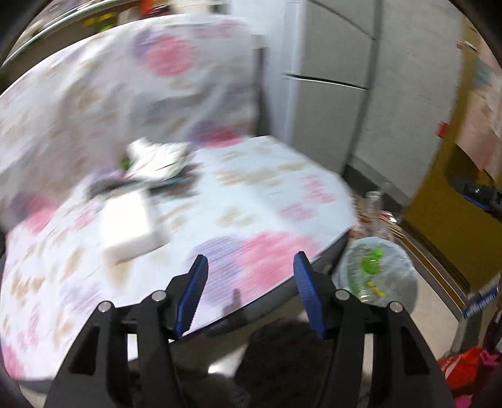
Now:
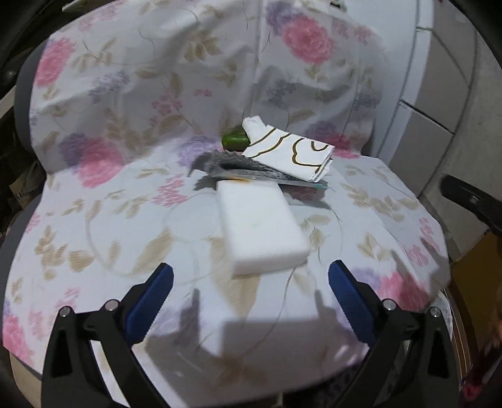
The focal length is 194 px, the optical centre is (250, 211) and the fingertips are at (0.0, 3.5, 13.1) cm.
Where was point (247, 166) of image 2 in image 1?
[123, 182]
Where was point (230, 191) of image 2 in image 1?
[109, 204]
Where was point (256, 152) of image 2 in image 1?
[135, 169]
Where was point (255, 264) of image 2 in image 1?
[118, 252]
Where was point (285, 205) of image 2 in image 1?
[145, 204]
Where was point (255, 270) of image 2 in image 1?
[126, 255]
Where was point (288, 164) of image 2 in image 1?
[152, 171]
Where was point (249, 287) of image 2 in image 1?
[126, 268]
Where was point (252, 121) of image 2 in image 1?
[133, 145]
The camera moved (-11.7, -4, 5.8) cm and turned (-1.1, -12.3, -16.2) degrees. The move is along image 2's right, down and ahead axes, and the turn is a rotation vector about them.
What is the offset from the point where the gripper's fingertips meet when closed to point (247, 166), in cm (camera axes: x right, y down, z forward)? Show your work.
Same point in image 1: (123, 182)
Lens distortion: too large to triangulate
Estimated depth ≈ 22.6 cm
Right of the camera ≈ -0.4 cm
Down from the camera ≈ -5.4 cm
From the fingertips = (right, down, depth) − fingertips = (-0.4, -5.4, 22.6) − (0.0, 3.5, 13.1) = (-0.4, -8.9, 9.5) cm
If I closed now, would that point be between the fingertips? no
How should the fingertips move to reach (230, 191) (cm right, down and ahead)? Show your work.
Same point in image 1: (109, 204)
Lens distortion: too large to triangulate
Estimated depth ≈ 19.6 cm
Right of the camera = (x − centre x) × depth / focal length = (230 − 250) × 19.6 / 194 = -2.0 cm
Down from the camera = (y − centre y) × depth / focal length = (191 − 211) × 19.6 / 194 = -2.0 cm
From the fingertips = (right, down, depth) − fingertips = (-2.0, -2.0, 19.6) − (0.0, 3.5, 13.1) = (-2.0, -5.5, 6.5) cm
If I closed now, would that point be between the fingertips? no
